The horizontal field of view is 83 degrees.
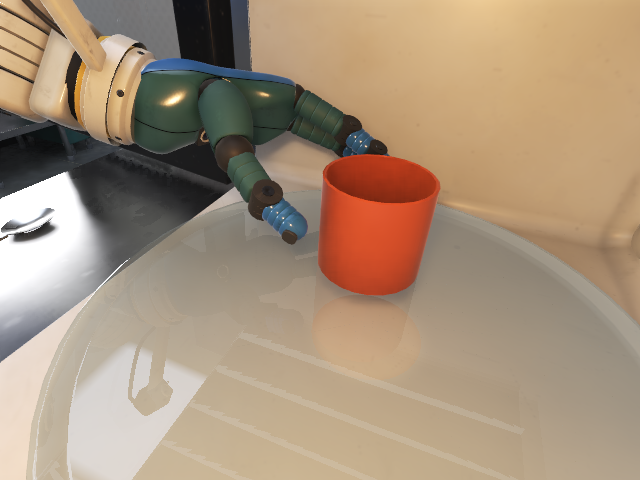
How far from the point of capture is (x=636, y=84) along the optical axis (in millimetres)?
235

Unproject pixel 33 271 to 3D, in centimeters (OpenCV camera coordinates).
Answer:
(-22.9, 2.5, 29.2)

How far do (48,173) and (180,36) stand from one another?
2.534 metres

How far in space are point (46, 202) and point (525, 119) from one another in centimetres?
45.2

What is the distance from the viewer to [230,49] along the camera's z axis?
0.341 meters

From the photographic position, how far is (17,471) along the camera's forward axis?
0.139 metres

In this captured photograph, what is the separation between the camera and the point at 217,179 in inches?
15.86

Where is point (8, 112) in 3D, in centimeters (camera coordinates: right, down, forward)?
(-18.4, -7.5, 21.5)

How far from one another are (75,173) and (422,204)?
433mm

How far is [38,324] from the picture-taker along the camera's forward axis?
248 millimetres

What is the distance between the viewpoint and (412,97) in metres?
0.287

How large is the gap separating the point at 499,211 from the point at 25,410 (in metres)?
0.332

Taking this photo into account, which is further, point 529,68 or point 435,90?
point 435,90

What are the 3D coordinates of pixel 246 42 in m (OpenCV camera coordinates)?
(-0.088, -0.237, 0.437)

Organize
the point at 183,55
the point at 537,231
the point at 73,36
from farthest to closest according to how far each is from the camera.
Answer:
1. the point at 183,55
2. the point at 537,231
3. the point at 73,36

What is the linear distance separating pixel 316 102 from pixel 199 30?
153mm

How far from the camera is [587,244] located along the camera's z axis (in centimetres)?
28.7

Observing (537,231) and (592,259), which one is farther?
(537,231)

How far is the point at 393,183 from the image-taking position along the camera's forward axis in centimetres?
23.8

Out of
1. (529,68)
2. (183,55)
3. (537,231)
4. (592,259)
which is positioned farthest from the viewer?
(183,55)

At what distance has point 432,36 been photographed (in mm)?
261

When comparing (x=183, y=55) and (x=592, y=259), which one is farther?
(x=183, y=55)

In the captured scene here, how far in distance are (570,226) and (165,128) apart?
1.016 ft
